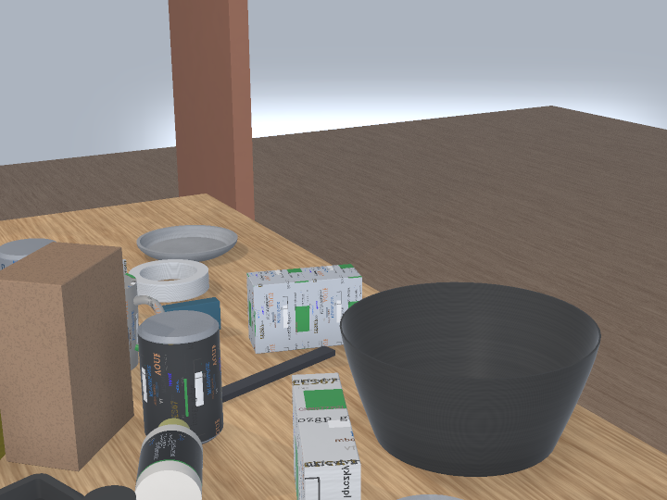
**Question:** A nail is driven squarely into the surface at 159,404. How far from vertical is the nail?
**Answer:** 90 deg.

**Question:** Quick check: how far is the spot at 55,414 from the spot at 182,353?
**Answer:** 0.12 m.

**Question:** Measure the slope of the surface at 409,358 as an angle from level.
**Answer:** 71 deg.

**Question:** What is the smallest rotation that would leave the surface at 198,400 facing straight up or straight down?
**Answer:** 90 deg.

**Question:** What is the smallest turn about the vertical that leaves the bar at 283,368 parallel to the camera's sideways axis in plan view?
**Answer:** 46 deg.

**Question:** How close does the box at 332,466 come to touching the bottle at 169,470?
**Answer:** 0.08 m.

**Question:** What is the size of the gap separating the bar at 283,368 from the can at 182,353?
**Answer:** 0.01 m.

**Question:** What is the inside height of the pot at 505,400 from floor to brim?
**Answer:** 0.10 m.

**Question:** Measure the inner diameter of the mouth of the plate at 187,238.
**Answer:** 0.14 m.

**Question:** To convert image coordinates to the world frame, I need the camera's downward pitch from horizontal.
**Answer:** 18 deg.

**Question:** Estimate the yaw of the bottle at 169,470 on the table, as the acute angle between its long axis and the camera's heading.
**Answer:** 6 deg.

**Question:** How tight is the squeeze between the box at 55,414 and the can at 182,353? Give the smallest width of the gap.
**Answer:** 0.02 m.

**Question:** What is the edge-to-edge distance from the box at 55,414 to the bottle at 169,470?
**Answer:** 0.06 m.

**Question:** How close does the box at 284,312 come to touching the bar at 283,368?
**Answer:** 0.01 m.

